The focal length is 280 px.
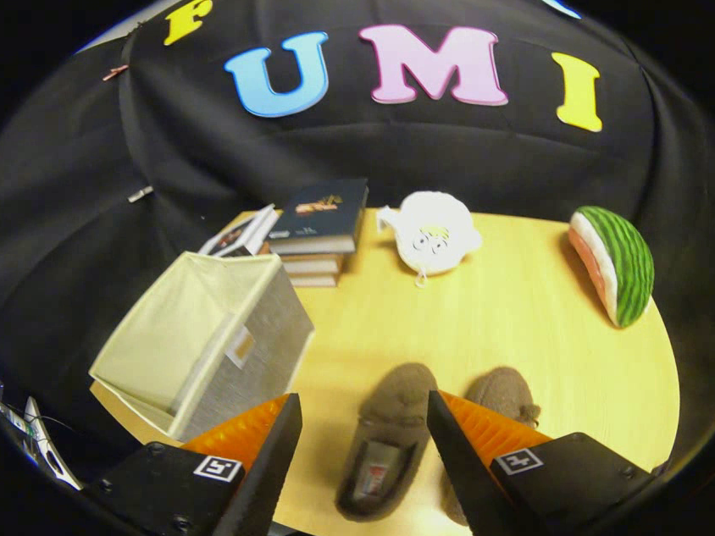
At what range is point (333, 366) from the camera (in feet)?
1.26

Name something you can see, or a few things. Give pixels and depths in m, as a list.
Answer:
- table (534, 342): 0.344 m

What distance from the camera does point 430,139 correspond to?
2.170 feet

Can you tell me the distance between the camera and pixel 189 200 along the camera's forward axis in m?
0.90

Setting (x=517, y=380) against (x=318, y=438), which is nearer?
(x=517, y=380)

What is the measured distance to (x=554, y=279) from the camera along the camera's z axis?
44.0 cm

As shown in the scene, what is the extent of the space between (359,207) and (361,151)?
12.62 inches

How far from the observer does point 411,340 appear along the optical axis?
0.40 metres

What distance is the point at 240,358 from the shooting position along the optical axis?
254mm

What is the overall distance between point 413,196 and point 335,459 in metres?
0.55

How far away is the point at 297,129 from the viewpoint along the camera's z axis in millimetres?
707

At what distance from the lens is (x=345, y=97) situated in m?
0.62

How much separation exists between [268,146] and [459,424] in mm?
896

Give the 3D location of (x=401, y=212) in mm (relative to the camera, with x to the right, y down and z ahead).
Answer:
(85, -127, 534)

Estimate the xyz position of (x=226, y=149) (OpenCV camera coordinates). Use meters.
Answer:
(-0.428, -0.453, 0.764)

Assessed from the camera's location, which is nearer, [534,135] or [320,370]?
[320,370]

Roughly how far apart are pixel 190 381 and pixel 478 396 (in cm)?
44.4

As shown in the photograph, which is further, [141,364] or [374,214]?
[374,214]
